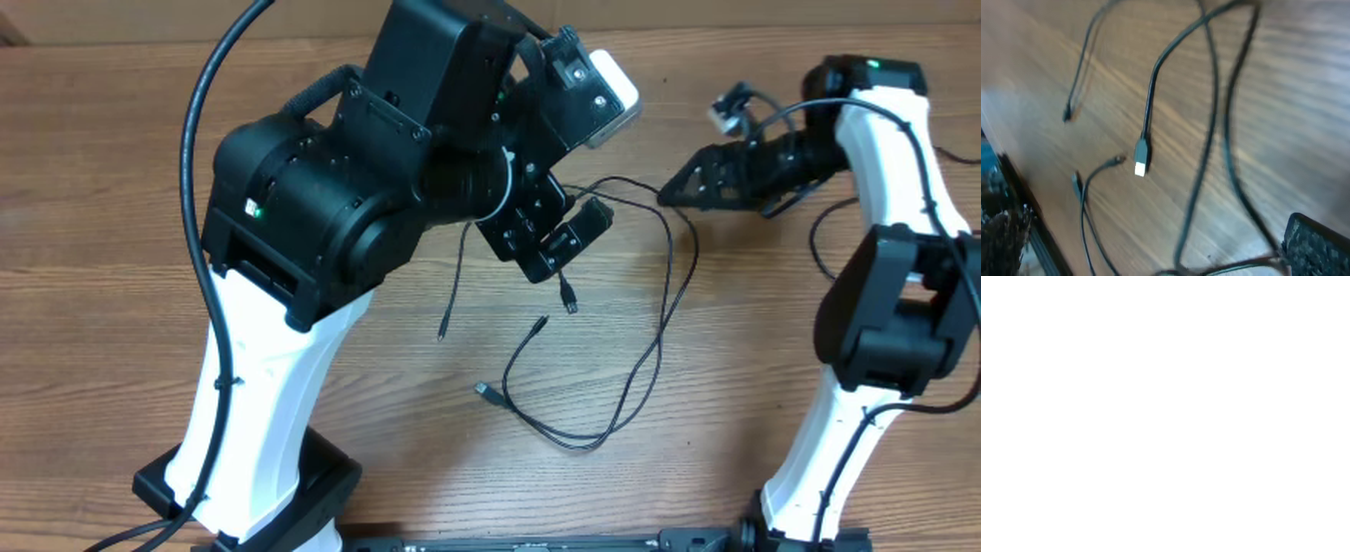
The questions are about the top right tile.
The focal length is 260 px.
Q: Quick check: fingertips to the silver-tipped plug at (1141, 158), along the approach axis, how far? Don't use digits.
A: seven inches
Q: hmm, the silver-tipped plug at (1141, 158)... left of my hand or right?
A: left
